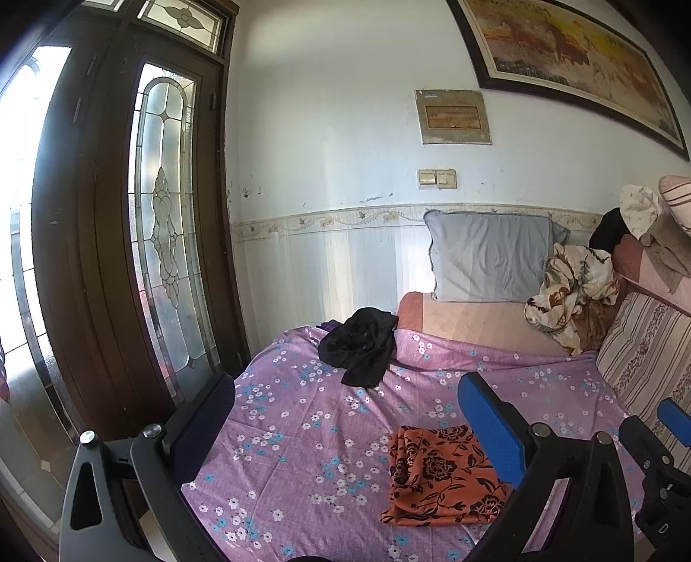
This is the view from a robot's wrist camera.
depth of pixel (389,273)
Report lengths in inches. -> 45.3 inches
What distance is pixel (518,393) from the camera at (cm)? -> 64.8 centimetres
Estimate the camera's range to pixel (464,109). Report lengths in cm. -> 86.5 centimetres
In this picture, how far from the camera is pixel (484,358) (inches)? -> 31.6 inches
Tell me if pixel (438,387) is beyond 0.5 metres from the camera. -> yes
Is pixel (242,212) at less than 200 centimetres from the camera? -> yes
